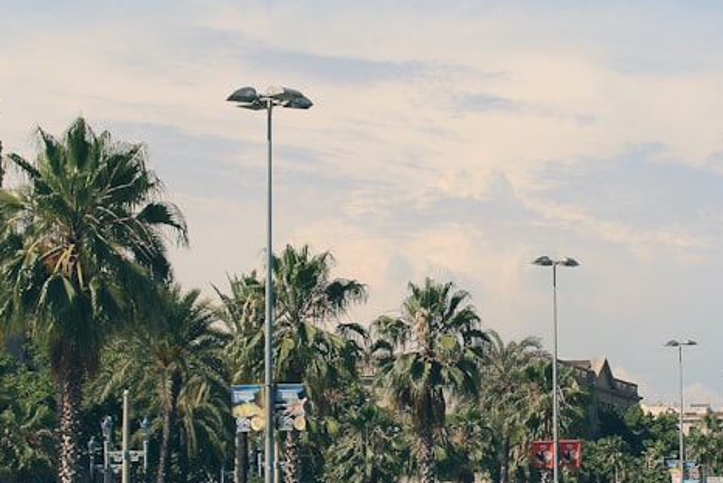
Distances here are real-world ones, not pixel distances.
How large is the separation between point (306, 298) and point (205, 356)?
14318 mm

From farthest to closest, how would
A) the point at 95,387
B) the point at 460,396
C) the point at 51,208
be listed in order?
1. the point at 95,387
2. the point at 460,396
3. the point at 51,208

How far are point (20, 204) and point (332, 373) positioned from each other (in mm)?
15383

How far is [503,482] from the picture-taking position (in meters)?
77.7

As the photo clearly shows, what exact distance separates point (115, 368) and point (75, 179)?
31330 mm

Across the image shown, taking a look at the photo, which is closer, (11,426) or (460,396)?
(460,396)

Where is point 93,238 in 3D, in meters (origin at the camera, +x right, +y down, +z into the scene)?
(-5.36, -0.06, 32.86)

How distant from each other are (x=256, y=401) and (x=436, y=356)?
17.9m

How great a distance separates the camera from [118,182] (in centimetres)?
3351

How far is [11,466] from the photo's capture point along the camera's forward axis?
74.2 meters

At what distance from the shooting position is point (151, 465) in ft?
261

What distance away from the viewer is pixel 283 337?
4561cm

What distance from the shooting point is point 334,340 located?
46.9 m

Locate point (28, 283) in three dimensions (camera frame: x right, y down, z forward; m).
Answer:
(-6.63, 0.84, 32.74)

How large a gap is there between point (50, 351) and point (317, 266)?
14.5m

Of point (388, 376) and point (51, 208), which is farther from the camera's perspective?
point (388, 376)

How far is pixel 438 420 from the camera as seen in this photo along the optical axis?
56.9 meters

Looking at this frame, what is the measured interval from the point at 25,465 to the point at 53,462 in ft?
4.98

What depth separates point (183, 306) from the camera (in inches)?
2167

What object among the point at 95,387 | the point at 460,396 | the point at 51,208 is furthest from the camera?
the point at 95,387

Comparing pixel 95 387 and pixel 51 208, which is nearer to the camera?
pixel 51 208

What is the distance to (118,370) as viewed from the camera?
6015 centimetres

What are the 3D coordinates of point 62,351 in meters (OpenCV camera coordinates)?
(-6.04, 2.24, 33.19)
